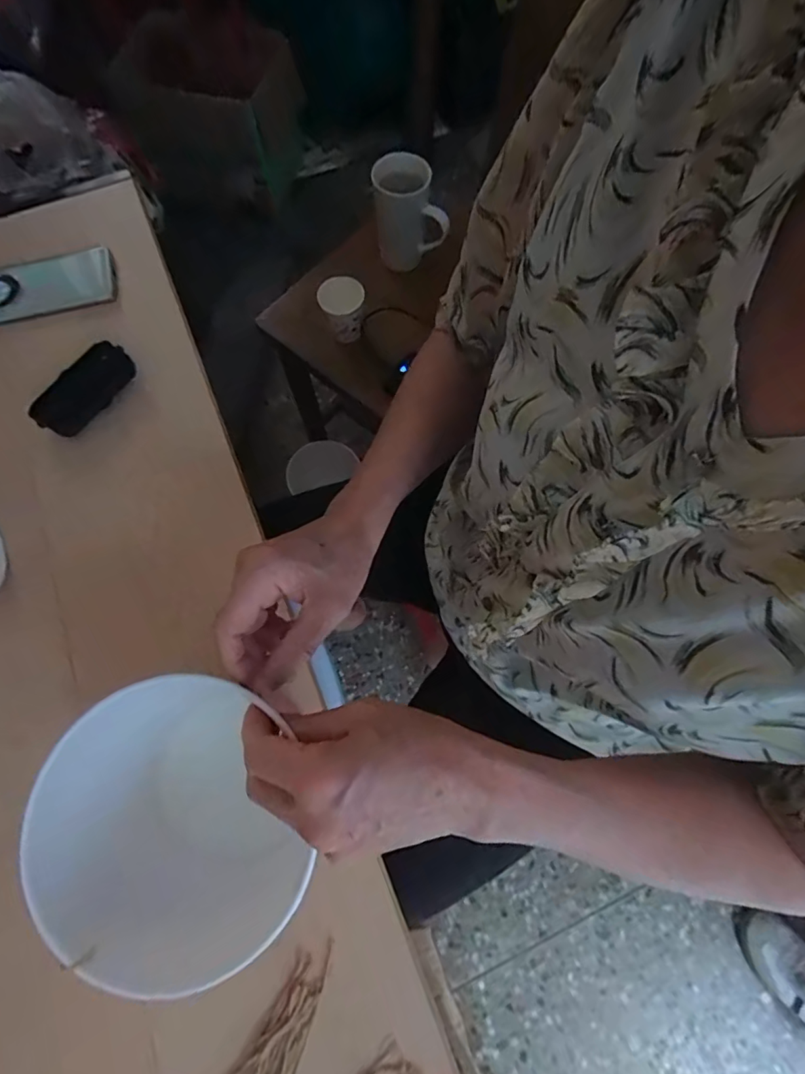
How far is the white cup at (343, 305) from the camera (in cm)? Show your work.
Edge pixels: (340, 275), (341, 342)
True span ≈ 10.3 cm
Apparent span = √((341 - 340)² + (342 - 275)²) = 67 px
Focal length ≈ 500 px
Distance from the camera = focal length · true span / apparent span = 500 · 10.3 / 67 = 76.9 cm
